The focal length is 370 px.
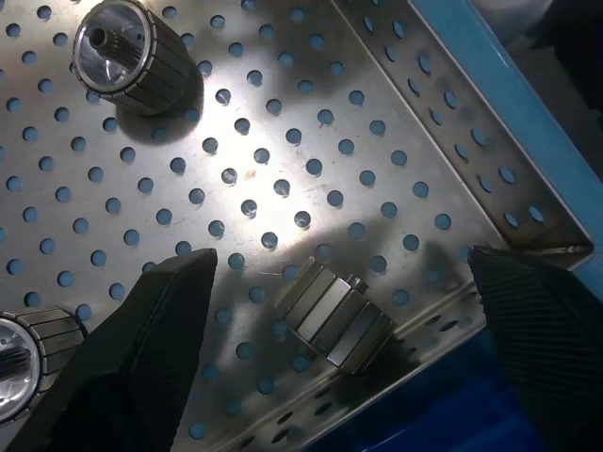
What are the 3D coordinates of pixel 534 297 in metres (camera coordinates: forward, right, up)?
(0.073, 0.046, -0.014)

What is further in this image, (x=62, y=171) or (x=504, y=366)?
(x=62, y=171)

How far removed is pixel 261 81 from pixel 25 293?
0.12m

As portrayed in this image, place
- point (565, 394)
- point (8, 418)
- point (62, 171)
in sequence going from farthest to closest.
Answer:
point (62, 171) → point (8, 418) → point (565, 394)

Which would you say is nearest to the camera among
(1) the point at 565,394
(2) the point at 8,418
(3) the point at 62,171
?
(1) the point at 565,394

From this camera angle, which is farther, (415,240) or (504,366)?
(415,240)

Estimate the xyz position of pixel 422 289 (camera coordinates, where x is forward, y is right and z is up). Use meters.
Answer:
(0.130, 0.043, -0.021)

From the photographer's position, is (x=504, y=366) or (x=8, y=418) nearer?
(x=504, y=366)

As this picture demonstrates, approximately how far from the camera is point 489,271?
0.09 metres

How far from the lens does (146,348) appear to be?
6.3 cm

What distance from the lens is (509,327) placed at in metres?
0.08

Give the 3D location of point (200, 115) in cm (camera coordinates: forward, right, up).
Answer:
(14.2, -3.9, 4.4)

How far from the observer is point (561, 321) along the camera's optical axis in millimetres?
66

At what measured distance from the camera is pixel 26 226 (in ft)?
0.46

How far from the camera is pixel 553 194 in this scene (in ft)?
0.34

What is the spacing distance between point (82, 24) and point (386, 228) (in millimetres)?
131

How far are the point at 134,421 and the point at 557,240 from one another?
0.12 metres

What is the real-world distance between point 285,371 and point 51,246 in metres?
0.10

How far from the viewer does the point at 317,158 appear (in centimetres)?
13.8

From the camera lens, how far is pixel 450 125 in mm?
128

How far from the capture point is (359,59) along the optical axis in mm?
142

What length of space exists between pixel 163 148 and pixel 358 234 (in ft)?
0.27

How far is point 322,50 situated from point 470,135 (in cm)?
6.5
